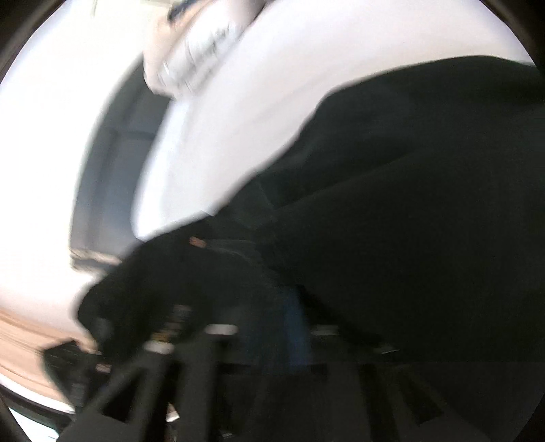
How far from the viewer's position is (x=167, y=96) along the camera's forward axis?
1179 millimetres

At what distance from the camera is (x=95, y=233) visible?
1.01 m

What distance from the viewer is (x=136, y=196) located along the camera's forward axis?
114.8cm

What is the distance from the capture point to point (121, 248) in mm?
1108

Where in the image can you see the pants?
[409,204]

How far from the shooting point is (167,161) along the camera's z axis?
0.96m

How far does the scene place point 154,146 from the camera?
46.53 inches

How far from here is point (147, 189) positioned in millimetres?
987

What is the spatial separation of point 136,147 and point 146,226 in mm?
658

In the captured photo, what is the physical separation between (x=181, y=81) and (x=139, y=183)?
2.322 feet

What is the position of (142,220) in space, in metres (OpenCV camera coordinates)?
(-0.715, -0.078, 0.974)

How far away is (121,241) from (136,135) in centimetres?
74.4

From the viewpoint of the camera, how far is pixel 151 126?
1162 mm

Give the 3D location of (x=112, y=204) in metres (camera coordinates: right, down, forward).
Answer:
(-1.063, -0.200, 1.069)
